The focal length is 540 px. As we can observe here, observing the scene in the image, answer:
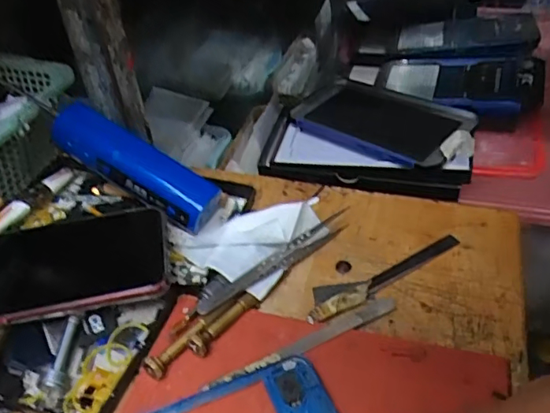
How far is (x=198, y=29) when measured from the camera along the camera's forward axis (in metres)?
0.802

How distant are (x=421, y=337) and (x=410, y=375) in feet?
0.100

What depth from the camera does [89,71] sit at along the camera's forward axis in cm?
38.1

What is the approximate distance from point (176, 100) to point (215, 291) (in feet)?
1.249

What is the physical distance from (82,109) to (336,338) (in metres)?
0.242

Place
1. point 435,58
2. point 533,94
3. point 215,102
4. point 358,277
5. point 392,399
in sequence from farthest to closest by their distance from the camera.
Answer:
point 215,102, point 435,58, point 533,94, point 358,277, point 392,399

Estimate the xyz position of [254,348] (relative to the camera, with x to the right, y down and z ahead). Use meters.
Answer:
(-0.012, 0.085, 0.321)

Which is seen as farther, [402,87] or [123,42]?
[402,87]

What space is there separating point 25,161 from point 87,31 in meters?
0.131

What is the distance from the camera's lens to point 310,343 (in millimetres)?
320

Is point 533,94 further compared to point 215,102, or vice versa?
point 215,102

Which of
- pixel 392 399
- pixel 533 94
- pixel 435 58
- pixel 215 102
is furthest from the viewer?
pixel 215 102

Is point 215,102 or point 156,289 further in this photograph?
point 215,102

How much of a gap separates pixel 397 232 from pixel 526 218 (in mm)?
128

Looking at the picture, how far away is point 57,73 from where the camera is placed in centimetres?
45.1

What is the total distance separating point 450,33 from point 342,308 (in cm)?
37.7

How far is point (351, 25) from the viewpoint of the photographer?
0.624 m

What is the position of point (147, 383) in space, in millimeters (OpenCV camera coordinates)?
(-73, 102, 311)

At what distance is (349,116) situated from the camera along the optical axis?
0.504m

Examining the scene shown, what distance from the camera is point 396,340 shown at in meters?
0.321

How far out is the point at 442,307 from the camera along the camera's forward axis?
34.2 cm

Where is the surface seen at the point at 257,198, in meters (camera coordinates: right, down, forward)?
(-0.014, -0.007, 0.428)

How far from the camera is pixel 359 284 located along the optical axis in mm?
353
